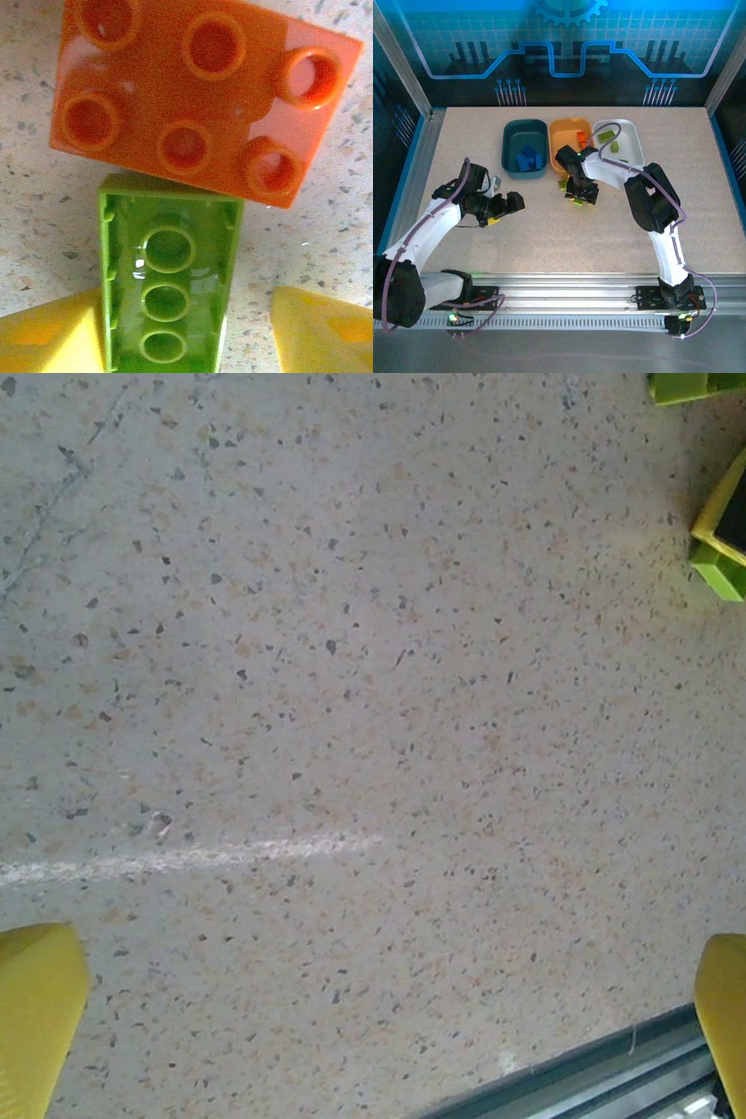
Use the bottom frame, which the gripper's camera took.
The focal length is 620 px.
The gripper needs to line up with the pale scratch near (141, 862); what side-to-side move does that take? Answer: 0.068 m to the left
